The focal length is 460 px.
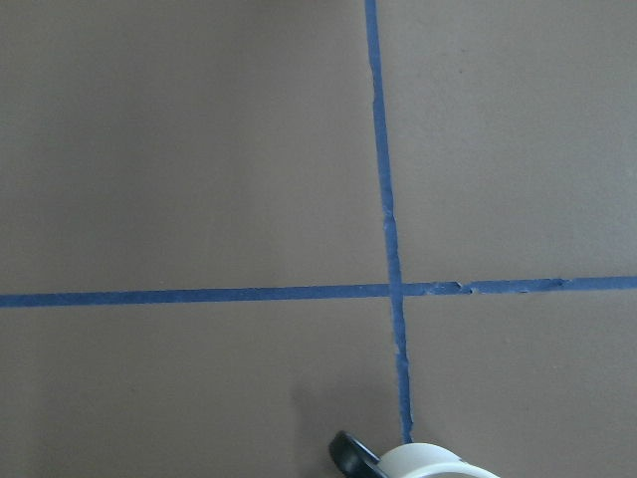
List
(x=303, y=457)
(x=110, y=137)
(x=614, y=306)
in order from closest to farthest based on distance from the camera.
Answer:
(x=303, y=457) → (x=614, y=306) → (x=110, y=137)

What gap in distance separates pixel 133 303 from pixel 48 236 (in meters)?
0.089

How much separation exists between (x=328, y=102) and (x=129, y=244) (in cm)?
19.9

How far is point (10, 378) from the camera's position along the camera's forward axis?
0.341 metres

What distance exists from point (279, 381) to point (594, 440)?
0.759 ft

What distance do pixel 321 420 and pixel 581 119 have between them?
1.055ft

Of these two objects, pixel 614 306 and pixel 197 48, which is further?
pixel 197 48

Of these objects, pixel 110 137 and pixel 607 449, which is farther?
pixel 110 137

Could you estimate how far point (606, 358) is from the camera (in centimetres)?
34.3

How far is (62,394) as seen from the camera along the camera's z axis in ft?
1.111

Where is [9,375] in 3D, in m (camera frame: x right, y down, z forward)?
(-0.230, 0.100, 0.341)

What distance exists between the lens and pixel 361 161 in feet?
1.238

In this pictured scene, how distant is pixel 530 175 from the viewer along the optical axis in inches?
14.75

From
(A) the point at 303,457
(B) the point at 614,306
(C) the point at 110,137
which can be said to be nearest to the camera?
(A) the point at 303,457

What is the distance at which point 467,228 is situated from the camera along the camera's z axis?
1.197 feet

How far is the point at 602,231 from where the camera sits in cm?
36.4

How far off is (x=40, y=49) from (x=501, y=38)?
1.320 ft

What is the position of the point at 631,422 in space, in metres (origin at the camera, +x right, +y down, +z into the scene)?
(0.227, 0.132, 0.333)

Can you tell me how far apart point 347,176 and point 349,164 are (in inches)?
0.41

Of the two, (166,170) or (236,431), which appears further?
(166,170)

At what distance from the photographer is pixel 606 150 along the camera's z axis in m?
0.379

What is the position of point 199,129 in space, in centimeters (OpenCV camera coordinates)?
(-9.9, -9.2, 38.4)

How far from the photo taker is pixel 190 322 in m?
0.350
